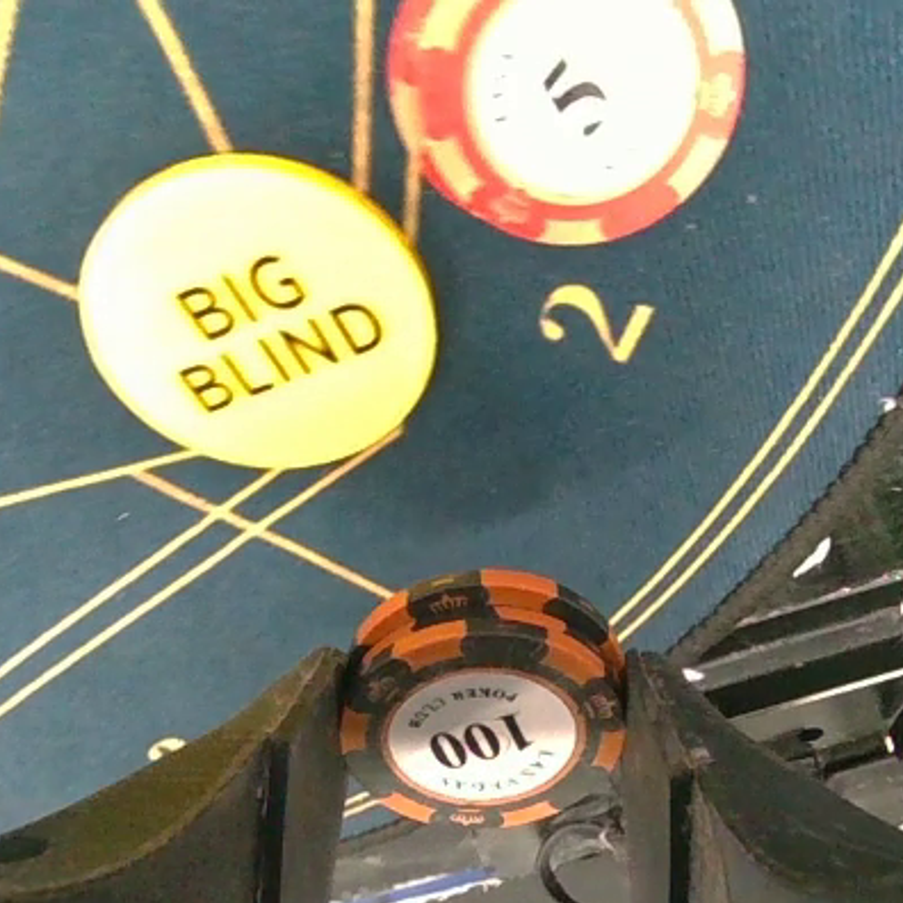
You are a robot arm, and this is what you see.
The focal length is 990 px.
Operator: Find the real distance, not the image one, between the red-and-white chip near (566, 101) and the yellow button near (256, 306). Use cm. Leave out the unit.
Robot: 5.3
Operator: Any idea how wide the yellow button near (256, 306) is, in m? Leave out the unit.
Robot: 0.050
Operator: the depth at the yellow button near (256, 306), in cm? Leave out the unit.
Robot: 14.2
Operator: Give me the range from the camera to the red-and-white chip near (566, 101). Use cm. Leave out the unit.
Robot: 12.0
